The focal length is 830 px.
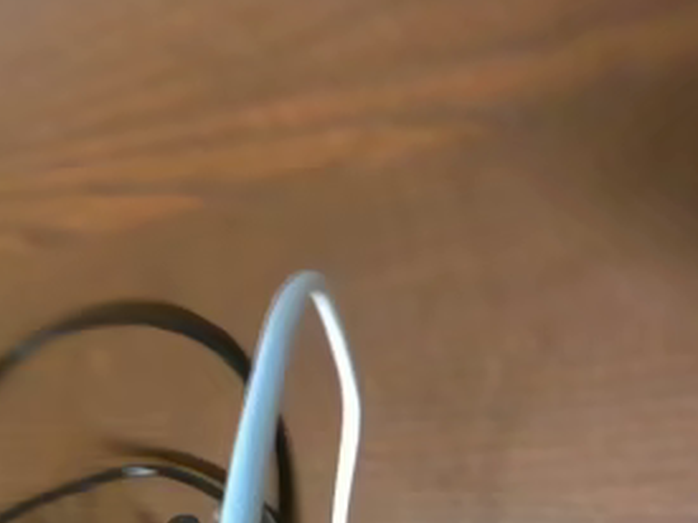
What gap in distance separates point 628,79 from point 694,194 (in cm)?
3.9

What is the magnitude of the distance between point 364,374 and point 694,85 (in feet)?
0.409

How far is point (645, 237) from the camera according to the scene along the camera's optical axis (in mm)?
245

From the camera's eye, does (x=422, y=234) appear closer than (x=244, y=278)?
Yes

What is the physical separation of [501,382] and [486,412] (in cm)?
1.0

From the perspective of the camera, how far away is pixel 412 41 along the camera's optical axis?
0.290 m

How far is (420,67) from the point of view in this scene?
0.286 metres

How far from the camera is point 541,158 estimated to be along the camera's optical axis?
0.262 m

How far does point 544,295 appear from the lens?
0.253 m

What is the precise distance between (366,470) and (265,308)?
0.221ft

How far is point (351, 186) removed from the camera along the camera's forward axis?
28.8 centimetres

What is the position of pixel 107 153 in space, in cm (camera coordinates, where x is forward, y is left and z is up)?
(34.1, 10.3, 4.6)

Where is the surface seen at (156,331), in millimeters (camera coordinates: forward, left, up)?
(311, 75, -27)

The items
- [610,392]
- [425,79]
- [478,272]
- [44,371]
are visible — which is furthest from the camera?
[44,371]

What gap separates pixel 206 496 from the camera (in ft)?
0.938

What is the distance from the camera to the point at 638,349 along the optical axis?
9.40 inches

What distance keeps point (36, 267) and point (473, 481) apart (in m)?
0.207

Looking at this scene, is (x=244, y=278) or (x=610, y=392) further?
(x=244, y=278)

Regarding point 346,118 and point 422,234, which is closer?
point 422,234

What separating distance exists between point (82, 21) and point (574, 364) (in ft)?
0.853

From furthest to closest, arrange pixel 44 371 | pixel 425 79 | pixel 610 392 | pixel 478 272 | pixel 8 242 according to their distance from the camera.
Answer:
pixel 8 242 → pixel 44 371 → pixel 425 79 → pixel 478 272 → pixel 610 392

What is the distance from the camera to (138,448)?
30.3 cm

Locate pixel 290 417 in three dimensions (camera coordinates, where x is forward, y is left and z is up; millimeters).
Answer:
(278, 20, -53)
